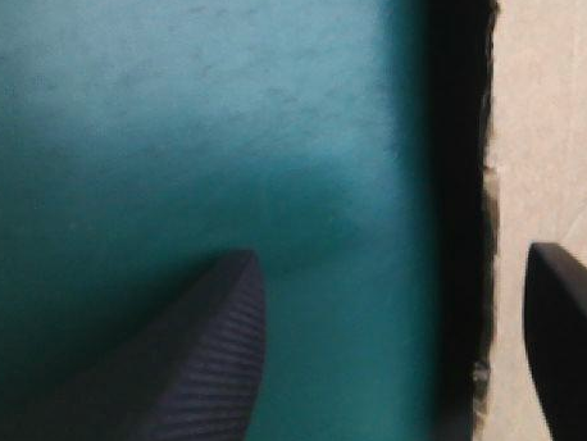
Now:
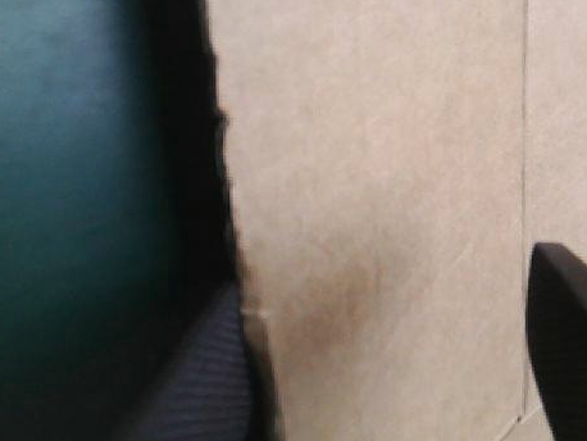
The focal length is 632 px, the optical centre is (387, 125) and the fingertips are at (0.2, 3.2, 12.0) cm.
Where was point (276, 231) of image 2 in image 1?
[513, 106]
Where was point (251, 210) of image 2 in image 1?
[503, 85]
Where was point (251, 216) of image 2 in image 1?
[502, 89]
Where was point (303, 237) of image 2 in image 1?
[527, 118]
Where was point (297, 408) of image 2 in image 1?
[509, 253]
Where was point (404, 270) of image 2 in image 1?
[584, 174]
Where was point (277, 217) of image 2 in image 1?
[515, 95]
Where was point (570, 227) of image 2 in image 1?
out of view
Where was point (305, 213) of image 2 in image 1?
[531, 100]
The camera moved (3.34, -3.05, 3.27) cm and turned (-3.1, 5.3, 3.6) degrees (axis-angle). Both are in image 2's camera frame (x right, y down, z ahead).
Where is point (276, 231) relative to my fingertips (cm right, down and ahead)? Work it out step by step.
In image 1: (513, 106)
Lens distortion: small
With the camera's turn undone = (513, 106) rotated by (3.1, -5.3, -3.6) degrees = (451, 66)
Shift in x = 451 - 276 = 175 px
Pixels from centre = 451 - 387 = 64 px
Depth = (focal length * move right - pixels from centre * move ahead) / shift = (632 * 3.34 - 64 * 3.27) / 175 = (2110.88 - 209.28) / 175 = 1901.6 / 175 = 10.9 cm
Right of the camera = (x - centre x) * depth / focal length = (276 - 387) * 10.9 / 632 = -1.9 cm
Down from the camera = (y - centre y) * depth / focal length = (231 - 125) * 10.9 / 632 = 1.8 cm
Offset = (right, down, depth) - fingertips = (-1.9, 1.8, 10.9) - (0.2, 3.2, 12.0) = (-2.1, -1.4, -1.1) cm
Between the fingers? maybe
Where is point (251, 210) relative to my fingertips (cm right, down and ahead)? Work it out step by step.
In image 1: (503, 85)
Lens distortion: small
With the camera's turn undone = (503, 85) rotated by (3.1, -5.3, -3.6) degrees = (440, 46)
Shift in x = 440 - 251 = 189 px
Pixels from centre = 440 - 387 = 53 px
Depth = (focal length * move right - pixels from centre * move ahead) / shift = (632 * 3.34 - 53 * 3.27) / 189 = (2110.88 - 173.31) / 189 = 1937.57 / 189 = 10.3 cm
Right of the camera = (x - centre x) * depth / focal length = (251 - 387) * 10.3 / 632 = -2.2 cm
Down from the camera = (y - centre y) * depth / focal length = (210 - 125) * 10.3 / 632 = 1.4 cm
Offset = (right, down, depth) - fingertips = (-2.2, 1.4, 10.3) - (0.2, 3.2, 12.0) = (-2.4, -1.8, -1.7) cm
Between the fingers? no
